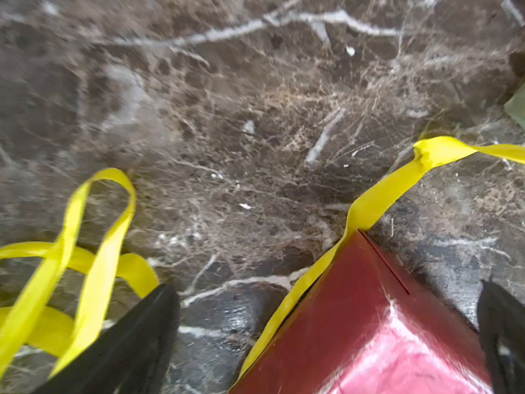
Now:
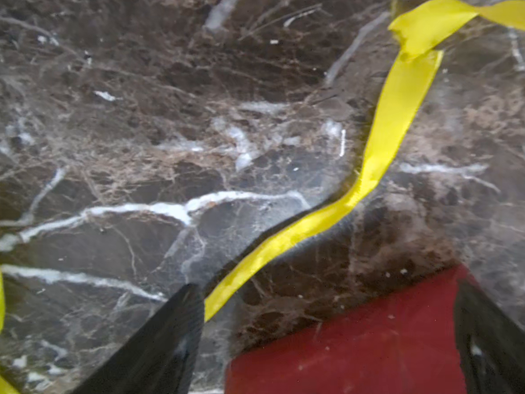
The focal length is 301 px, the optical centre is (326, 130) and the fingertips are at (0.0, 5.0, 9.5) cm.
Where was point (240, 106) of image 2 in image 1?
[325, 207]
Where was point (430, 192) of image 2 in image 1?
[458, 260]
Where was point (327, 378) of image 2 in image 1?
out of view
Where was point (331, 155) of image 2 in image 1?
[385, 236]
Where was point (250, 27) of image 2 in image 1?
[332, 158]
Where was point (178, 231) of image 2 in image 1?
[284, 296]
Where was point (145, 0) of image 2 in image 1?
[272, 149]
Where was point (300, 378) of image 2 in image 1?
out of view
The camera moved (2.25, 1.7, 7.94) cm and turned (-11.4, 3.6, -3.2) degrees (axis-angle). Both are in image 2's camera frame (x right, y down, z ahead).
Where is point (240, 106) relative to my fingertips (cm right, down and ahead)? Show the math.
Match in image 1: (325, 207)
Lens distortion: small
With the camera's turn undone = (325, 207) rotated by (11.4, -3.6, 3.2) degrees = (304, 145)
Disparity in x = 304 - 240 = 64 px
Pixels from centre = 304 - 326 = -22 px
Depth = (focal length · move right - pixels from centre · move ahead) / disparity = (301 · 2.25 - (-22) · 7.94) / 64 = (677.25 - (-174.68)) / 64 = 851.93 / 64 = 13.3 cm
Right of the camera = (x - centre x) · depth / focal length = (240 - 326) · 13.3 / 301 = -3.8 cm
Down from the camera = (y - centre y) · depth / focal length = (106 - 130) · 13.3 / 301 = -1.1 cm
From the fingertips = (right, down, depth) - fingertips = (-3.8, -1.1, 13.3) - (0.0, 5.0, 9.5) = (-3.8, -6.1, 3.8) cm
Would the fingertips close on that exact spot? no
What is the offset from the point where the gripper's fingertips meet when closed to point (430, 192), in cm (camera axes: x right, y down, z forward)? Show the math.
Match in image 1: (458, 260)
Lens distortion: small
With the camera's turn undone = (458, 260) rotated by (11.4, -3.6, 3.2) degrees = (423, 198)
Disparity in x = 423 - 430 = -7 px, too small to triangulate
Estimated depth ≈ 15.8 cm
Right of the camera ≈ 5.5 cm
Down from the camera ≈ 3.0 cm
From the fingertips = (right, down, depth) - fingertips = (5.5, 3.0, 15.8) - (0.0, 5.0, 9.5) = (5.5, -2.0, 6.3) cm
Would the fingertips close on that exact spot? no
